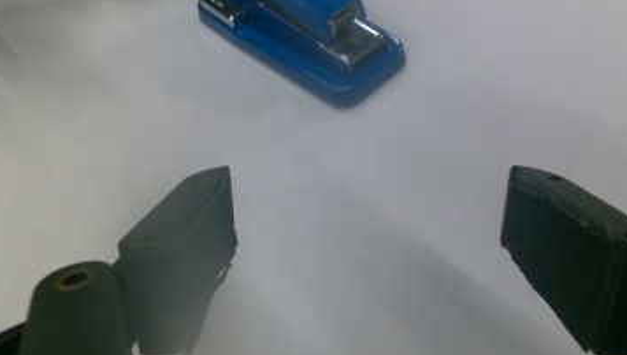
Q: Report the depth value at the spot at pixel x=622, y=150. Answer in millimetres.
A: 145 mm
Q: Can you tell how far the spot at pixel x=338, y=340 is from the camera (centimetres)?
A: 12.8 cm
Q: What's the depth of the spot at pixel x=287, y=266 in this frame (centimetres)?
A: 14.5 cm
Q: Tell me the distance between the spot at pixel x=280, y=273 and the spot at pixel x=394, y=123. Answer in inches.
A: 3.2 in
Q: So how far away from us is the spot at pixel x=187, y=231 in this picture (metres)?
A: 0.070 m
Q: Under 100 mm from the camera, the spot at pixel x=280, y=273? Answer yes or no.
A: No
